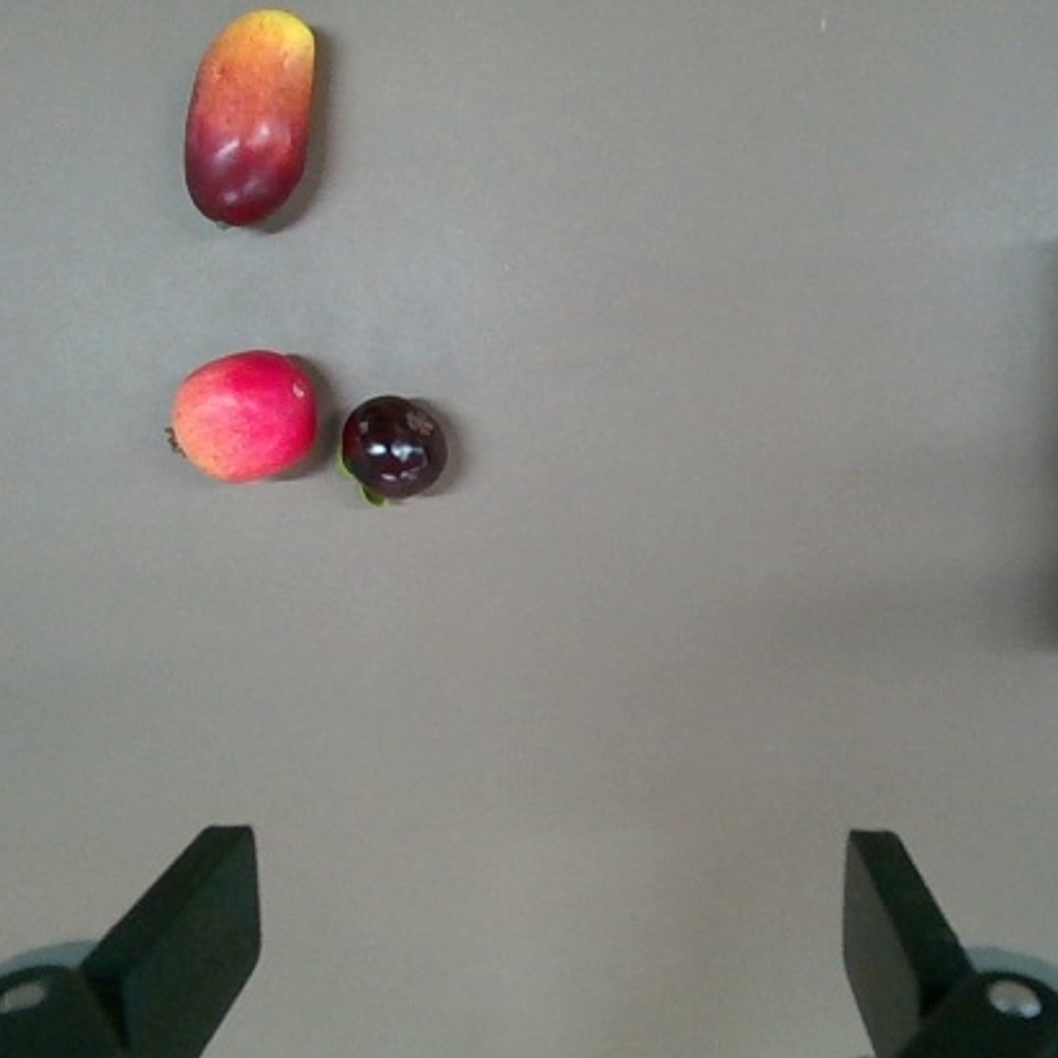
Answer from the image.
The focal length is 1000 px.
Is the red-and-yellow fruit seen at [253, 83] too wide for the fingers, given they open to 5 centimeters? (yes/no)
yes
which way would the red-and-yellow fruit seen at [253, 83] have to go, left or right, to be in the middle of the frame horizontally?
right
